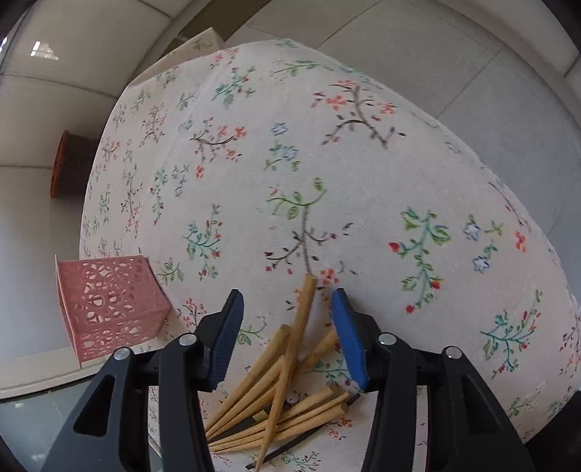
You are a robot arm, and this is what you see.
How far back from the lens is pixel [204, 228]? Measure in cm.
16.6

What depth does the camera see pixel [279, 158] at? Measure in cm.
13.7

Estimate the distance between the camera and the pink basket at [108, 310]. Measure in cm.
13.6

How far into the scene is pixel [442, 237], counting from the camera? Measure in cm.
10.0

